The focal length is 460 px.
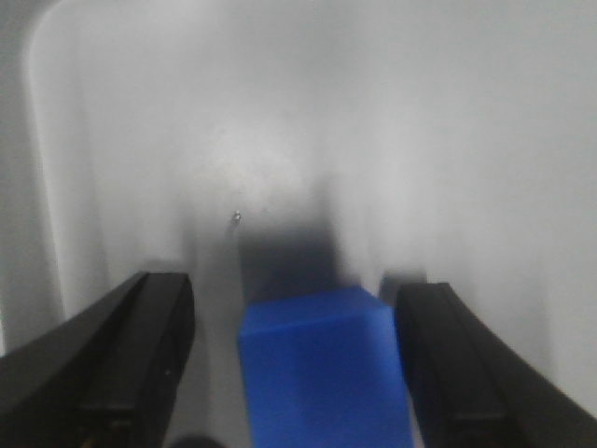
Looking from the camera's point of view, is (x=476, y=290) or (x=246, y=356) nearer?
(x=246, y=356)

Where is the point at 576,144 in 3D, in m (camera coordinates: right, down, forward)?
(0.093, -0.020, 0.151)

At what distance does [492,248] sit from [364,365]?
0.226ft

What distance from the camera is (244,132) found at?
0.141m

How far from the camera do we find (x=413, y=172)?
0.478ft

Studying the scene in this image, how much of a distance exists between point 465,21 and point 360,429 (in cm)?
12.4

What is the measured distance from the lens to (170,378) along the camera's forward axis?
0.331 feet

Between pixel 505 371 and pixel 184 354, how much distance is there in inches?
2.85

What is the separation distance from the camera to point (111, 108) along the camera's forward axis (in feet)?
0.451

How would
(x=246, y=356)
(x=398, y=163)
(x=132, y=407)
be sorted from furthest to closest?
(x=398, y=163)
(x=246, y=356)
(x=132, y=407)

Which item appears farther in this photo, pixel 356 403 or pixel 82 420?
pixel 356 403

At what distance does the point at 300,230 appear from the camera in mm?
141

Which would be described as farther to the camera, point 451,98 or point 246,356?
point 451,98

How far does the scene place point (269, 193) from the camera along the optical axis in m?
0.141

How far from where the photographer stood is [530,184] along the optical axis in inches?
5.88

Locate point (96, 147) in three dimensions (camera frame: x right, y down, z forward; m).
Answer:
(-0.056, -0.017, 0.137)

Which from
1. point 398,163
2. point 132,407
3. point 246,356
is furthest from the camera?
point 398,163

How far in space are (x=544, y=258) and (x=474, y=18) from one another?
0.262ft

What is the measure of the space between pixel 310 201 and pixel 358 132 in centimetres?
2.7

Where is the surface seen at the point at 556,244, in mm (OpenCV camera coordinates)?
(86, 13, 150)

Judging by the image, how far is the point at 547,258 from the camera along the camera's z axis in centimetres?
15.0

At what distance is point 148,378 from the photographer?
0.276 feet

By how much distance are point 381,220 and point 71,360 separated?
95 millimetres
